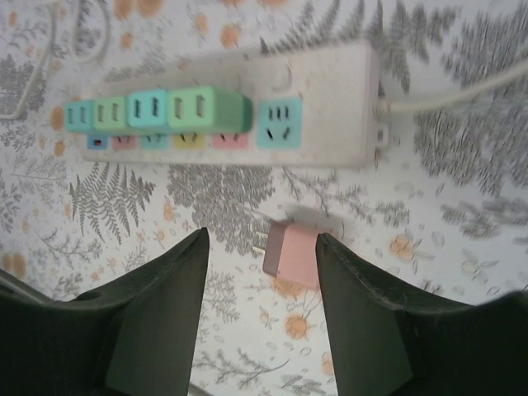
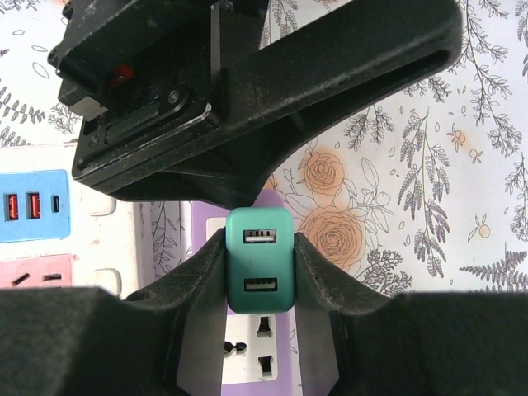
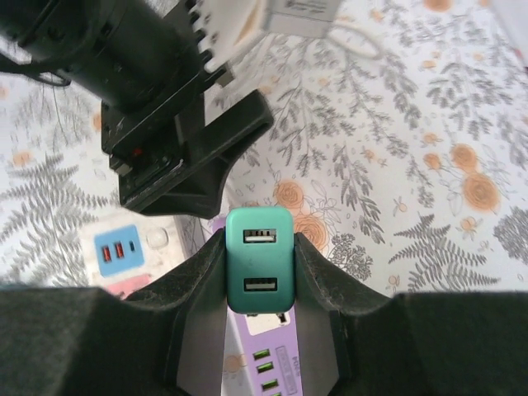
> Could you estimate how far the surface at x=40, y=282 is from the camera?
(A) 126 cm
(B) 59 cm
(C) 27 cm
C
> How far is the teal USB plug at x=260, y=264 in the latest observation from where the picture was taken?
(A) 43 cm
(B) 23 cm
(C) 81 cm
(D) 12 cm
D
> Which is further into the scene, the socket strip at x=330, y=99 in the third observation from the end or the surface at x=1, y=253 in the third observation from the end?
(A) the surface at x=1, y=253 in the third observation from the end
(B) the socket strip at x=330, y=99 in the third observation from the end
A
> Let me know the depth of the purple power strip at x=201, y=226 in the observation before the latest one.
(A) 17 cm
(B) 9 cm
A
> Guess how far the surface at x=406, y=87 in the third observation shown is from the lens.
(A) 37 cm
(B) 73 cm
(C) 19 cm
A
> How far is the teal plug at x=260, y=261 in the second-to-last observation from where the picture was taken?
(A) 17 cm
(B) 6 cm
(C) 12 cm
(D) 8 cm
C
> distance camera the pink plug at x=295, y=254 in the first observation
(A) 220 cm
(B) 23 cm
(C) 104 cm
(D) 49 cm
B
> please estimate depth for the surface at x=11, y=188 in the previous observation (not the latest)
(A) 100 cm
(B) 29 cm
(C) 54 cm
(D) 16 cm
D
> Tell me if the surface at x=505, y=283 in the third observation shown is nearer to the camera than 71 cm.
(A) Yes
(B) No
A
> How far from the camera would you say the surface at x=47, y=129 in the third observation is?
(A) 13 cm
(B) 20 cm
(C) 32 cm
C
